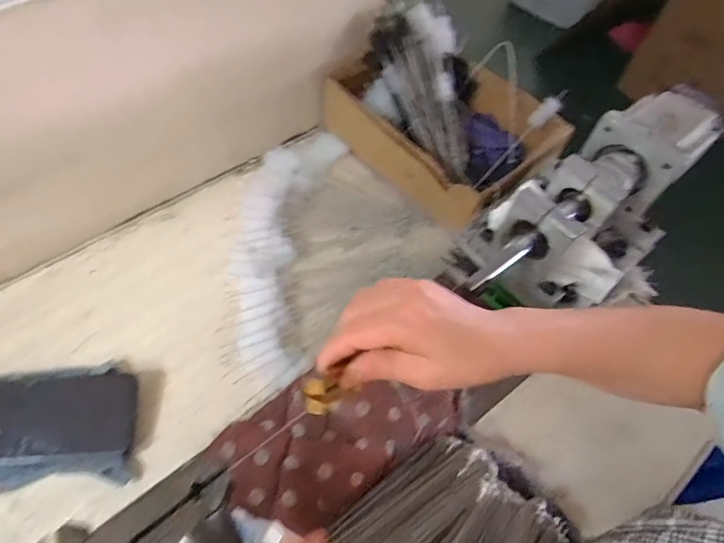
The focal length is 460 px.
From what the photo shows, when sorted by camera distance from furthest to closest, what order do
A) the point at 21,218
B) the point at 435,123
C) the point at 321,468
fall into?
the point at 435,123
the point at 21,218
the point at 321,468

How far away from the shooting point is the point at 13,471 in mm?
411

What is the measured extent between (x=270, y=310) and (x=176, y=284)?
0.115 metres

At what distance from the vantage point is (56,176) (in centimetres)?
48.5

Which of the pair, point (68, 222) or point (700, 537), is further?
point (68, 222)

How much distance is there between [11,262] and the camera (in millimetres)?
519

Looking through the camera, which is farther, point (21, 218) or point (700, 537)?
point (21, 218)

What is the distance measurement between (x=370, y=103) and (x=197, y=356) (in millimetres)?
418

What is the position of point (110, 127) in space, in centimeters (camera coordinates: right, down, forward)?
(-28.3, -16.2, 50.1)

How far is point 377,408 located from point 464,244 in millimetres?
205

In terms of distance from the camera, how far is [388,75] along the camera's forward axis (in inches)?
24.93

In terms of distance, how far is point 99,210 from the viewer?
0.533 metres

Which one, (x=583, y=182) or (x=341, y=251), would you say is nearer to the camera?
(x=583, y=182)

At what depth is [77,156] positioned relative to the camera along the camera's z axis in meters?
0.491

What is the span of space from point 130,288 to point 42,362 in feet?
0.384

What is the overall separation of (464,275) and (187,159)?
0.372m

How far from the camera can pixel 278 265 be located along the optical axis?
540 millimetres

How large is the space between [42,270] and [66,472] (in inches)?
9.90

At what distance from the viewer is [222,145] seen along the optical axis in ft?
1.946

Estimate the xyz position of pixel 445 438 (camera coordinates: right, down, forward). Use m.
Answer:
(0.077, 0.157, 0.443)

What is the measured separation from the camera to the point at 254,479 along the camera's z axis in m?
0.382

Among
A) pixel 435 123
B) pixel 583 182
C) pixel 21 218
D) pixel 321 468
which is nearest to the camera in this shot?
pixel 321 468

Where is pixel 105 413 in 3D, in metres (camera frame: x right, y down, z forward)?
(-0.248, 0.137, 0.437)
